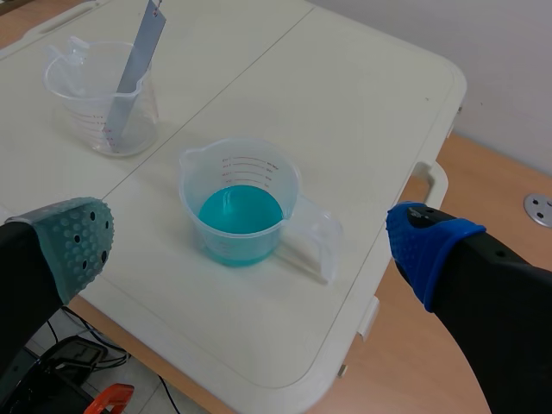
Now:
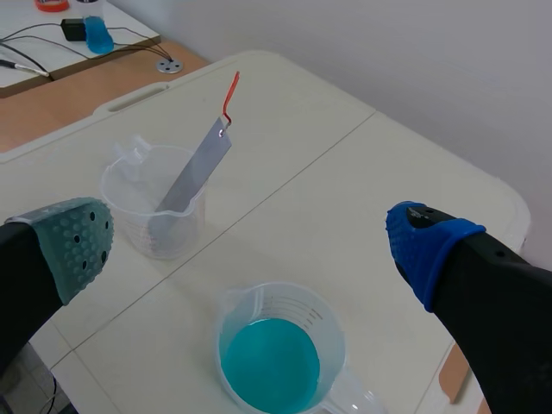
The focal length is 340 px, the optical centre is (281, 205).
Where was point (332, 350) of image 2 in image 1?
[290, 193]
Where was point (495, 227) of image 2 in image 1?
[435, 96]
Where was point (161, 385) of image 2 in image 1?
[143, 258]
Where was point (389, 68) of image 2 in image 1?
out of view
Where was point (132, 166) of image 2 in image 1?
[73, 66]
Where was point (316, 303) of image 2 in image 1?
[270, 153]
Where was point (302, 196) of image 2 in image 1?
[251, 89]
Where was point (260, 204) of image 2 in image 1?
[211, 101]
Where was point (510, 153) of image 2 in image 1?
[448, 35]
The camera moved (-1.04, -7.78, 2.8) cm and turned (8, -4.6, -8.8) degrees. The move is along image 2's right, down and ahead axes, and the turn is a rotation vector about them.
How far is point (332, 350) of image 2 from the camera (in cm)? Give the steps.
Match in image 1: (290, 193)
Lens distortion: small
Without the rotation = (290, 193) rotated by (-8, 4.6, 8.8) degrees = (316, 244)
Disparity in y = 244 - 350 = -106 px
Pixels from centre = 244 - 205 = 39 px
Depth = (focal length * move down - pixels from centre * move ahead) / disparity = (340 * (-7.78) - 39 * 2.8) / (-106) = (-2645.2 - 109.2) / (-106) = -2754.4 / (-106) = 26.0 cm
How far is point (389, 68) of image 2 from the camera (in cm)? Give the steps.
Match in image 1: out of view, so can't triangulate
Depth by eye ~ 64.3 cm
